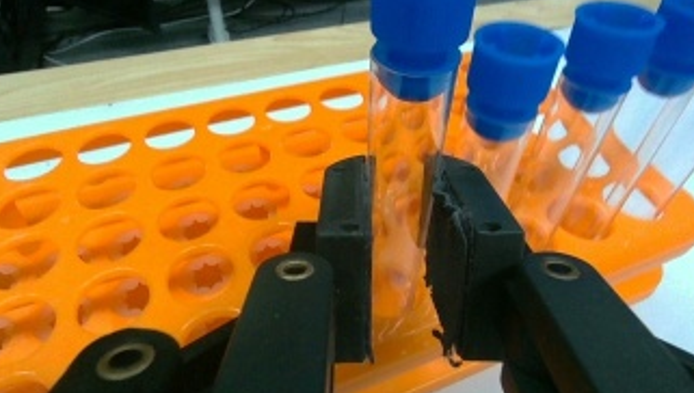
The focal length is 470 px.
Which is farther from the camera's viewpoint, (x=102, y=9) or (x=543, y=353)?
(x=102, y=9)

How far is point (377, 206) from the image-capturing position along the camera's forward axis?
81mm

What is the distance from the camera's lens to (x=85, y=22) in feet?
5.749

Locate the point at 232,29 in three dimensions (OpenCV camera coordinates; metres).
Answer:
(-0.421, -0.618, 1.717)

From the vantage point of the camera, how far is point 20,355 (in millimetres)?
122

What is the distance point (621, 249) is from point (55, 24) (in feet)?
6.823

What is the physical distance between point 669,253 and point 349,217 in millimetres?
119

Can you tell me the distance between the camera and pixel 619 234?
141mm

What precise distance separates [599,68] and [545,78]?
18 mm

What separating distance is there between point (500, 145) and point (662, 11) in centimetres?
5.1

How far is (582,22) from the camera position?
0.090 m

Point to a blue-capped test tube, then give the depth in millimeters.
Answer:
(414, 106), 68 millimeters

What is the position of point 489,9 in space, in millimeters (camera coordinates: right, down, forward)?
(133, -174, 428)

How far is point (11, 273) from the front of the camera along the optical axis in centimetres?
13.6

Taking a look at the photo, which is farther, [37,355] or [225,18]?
[225,18]

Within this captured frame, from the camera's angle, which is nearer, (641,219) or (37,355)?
(37,355)

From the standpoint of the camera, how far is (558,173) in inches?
4.61

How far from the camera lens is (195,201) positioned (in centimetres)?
15.0
